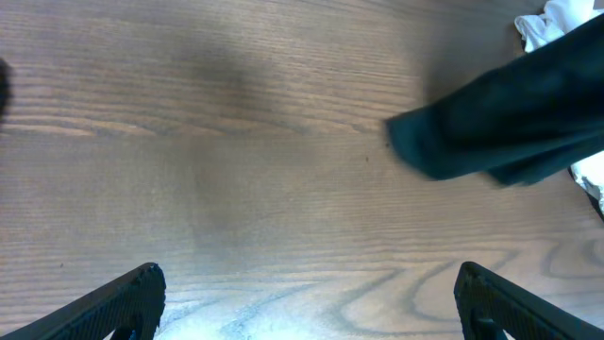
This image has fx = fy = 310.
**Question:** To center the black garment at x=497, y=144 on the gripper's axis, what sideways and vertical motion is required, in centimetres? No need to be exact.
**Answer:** 24cm to the right, then 7cm down

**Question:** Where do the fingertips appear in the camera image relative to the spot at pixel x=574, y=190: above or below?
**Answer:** below

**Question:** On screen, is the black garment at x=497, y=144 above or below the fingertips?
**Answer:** above

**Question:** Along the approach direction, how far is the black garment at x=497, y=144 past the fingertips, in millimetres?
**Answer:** 284mm

